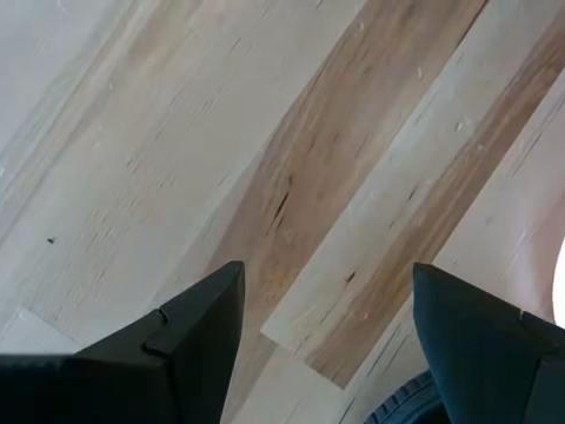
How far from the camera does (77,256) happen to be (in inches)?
6.43

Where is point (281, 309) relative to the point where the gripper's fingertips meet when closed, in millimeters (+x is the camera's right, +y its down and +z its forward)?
(-15, 21, 53)

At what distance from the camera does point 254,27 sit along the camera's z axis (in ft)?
0.538

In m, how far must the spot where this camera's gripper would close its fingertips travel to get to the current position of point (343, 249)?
0.055

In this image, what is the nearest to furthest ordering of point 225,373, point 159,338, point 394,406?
point 159,338 < point 225,373 < point 394,406

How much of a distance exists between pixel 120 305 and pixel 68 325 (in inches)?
0.91

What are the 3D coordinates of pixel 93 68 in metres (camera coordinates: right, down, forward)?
(-0.080, -0.060, 0.164)

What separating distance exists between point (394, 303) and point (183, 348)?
0.397 ft

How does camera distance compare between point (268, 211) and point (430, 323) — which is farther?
point (268, 211)

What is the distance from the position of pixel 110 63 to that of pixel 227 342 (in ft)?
0.444

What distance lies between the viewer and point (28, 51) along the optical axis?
0.165 metres

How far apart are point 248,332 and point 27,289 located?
0.095m

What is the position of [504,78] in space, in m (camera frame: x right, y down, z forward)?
(0.098, -0.059, 0.163)

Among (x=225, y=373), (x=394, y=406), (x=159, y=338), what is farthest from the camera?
(x=394, y=406)

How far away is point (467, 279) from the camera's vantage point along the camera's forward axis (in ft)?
0.530

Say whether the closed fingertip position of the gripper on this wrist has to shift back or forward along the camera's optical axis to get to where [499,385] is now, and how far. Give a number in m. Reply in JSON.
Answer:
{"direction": "back", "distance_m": 0.043}

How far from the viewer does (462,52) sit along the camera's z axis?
163 millimetres

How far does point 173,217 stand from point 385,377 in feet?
0.373

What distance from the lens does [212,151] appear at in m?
0.163

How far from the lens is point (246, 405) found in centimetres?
16.2

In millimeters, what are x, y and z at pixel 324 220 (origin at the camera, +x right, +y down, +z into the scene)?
(18, 4, 163)

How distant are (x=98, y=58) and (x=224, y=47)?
0.053m

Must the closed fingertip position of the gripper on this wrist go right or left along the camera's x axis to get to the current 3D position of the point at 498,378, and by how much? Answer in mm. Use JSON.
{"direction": "right", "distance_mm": 23}

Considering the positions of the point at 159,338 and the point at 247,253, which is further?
the point at 247,253

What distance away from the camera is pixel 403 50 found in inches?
6.43

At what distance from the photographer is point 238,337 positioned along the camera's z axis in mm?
96

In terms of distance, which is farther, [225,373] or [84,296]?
[84,296]
